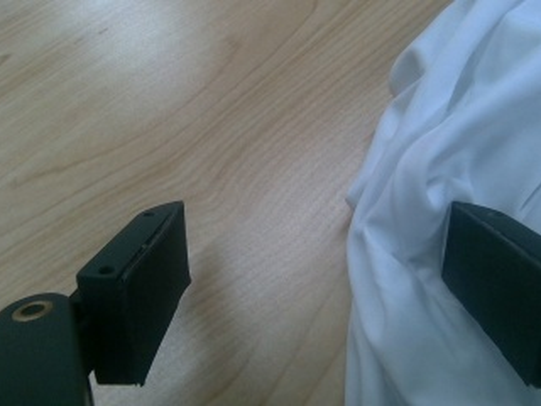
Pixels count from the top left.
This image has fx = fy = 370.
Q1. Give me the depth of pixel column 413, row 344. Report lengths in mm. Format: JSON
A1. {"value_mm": 82}

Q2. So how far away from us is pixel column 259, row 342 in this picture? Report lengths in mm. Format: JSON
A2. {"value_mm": 104}

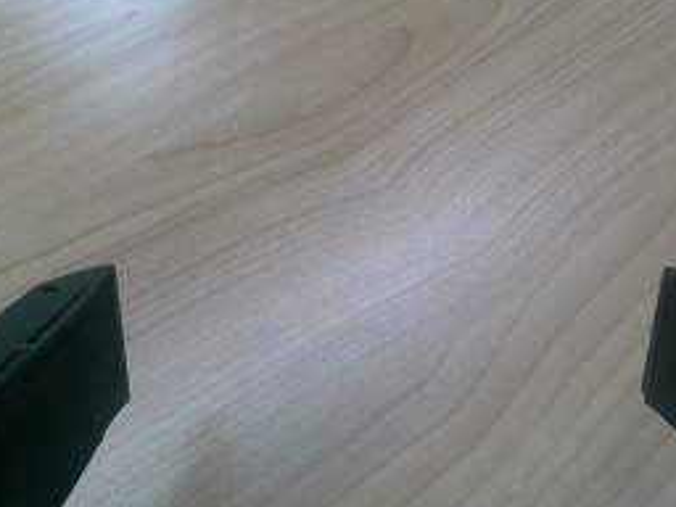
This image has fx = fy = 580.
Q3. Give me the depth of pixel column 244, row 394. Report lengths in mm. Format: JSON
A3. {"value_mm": 140}

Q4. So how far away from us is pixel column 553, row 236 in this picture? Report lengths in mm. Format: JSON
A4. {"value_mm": 166}

